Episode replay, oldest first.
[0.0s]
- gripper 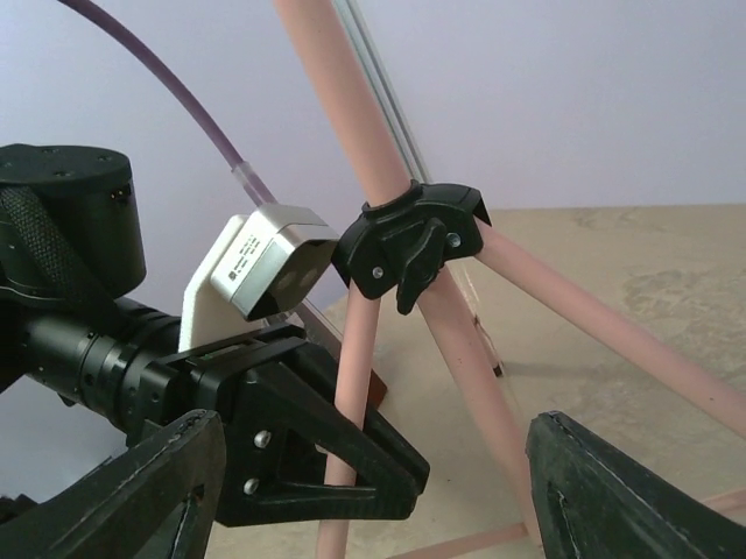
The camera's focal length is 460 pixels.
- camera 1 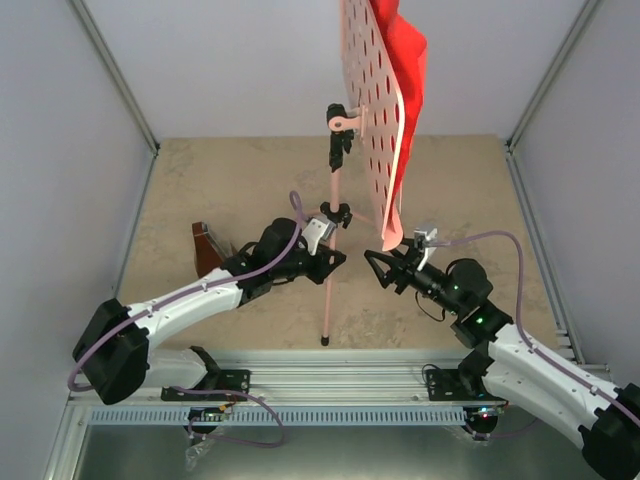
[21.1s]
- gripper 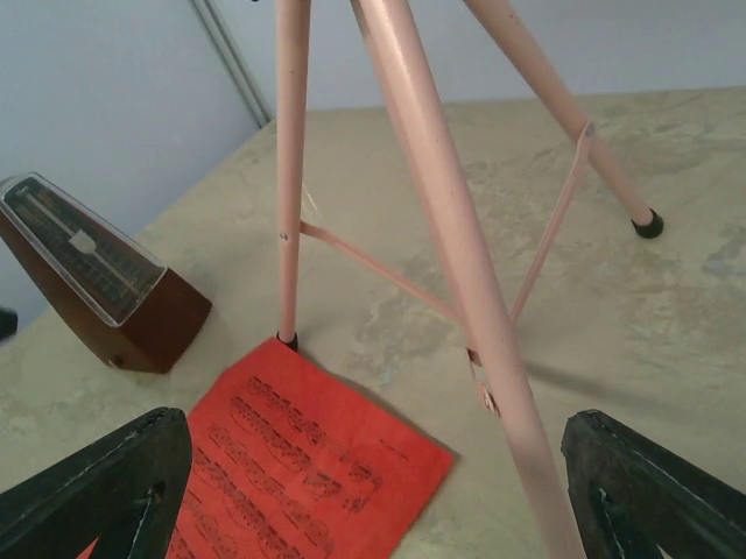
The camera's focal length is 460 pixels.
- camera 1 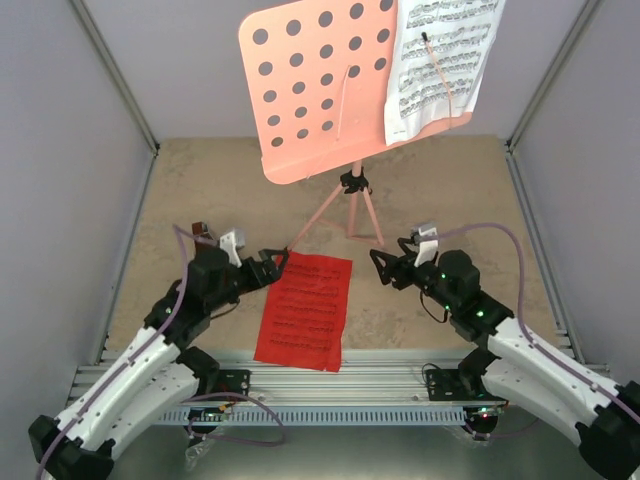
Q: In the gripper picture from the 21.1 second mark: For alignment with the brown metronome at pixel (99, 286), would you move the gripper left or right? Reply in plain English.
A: Should be left.
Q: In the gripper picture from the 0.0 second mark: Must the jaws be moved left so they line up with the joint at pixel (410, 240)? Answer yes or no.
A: no
